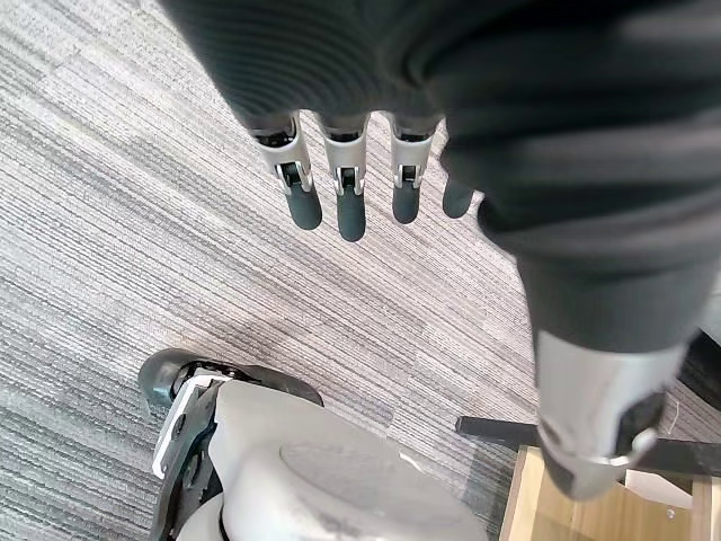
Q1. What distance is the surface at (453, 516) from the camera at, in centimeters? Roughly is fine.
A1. 11

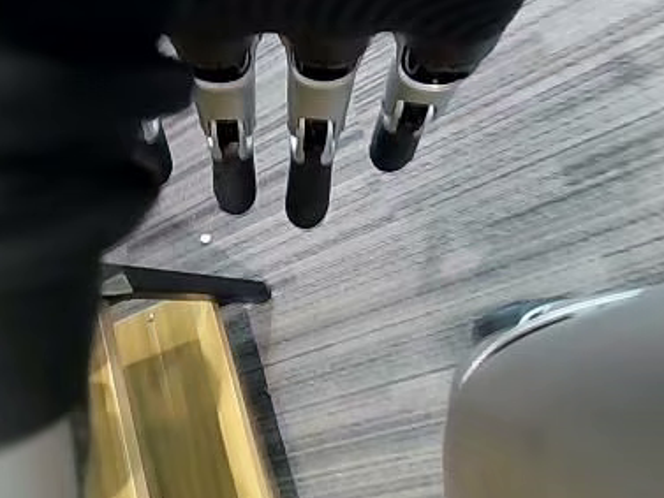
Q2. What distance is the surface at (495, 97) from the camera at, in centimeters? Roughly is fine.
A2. 57

